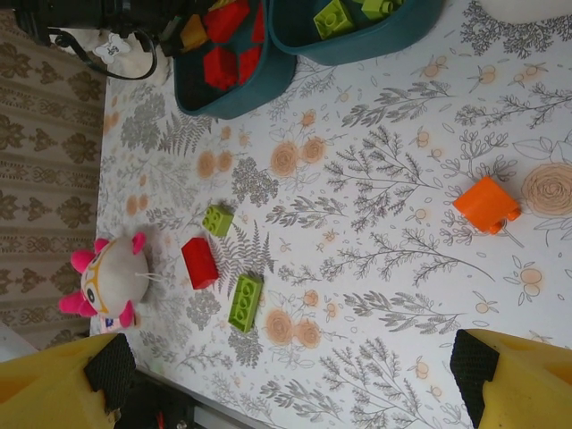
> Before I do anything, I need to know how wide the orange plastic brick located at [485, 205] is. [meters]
0.031 meters
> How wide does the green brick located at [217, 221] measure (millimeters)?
Around 35 millimeters across.
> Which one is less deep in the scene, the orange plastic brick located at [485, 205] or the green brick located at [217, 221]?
The orange plastic brick is closest.
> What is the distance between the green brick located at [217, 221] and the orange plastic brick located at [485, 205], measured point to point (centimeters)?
Roughly 30.7 centimeters in a straight line.
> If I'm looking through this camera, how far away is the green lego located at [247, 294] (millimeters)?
Roughly 423 millimeters.
